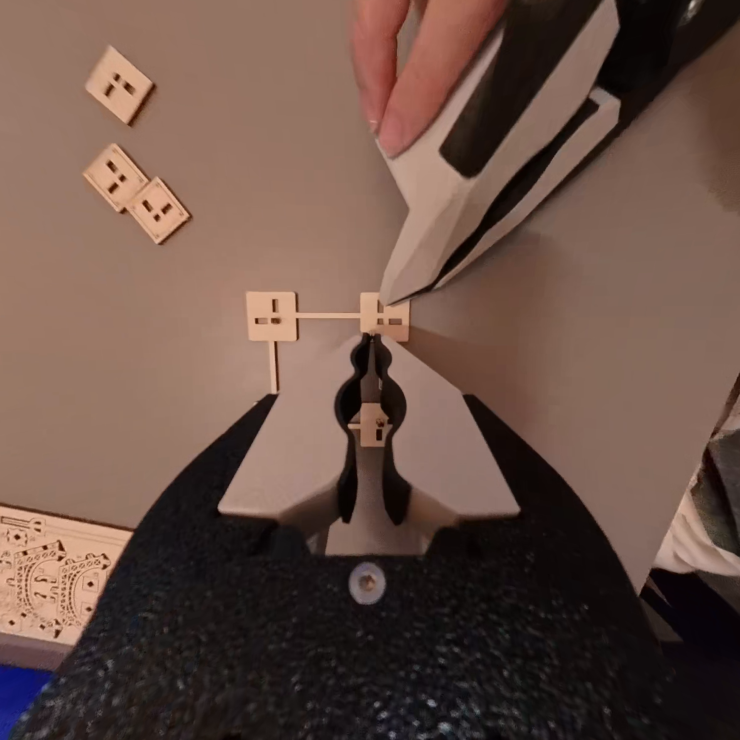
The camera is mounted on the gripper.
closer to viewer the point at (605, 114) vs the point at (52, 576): the point at (605, 114)
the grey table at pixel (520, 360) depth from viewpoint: 16.7 centimeters
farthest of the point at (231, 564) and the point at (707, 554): the point at (707, 554)
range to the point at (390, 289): 13.3 centimeters
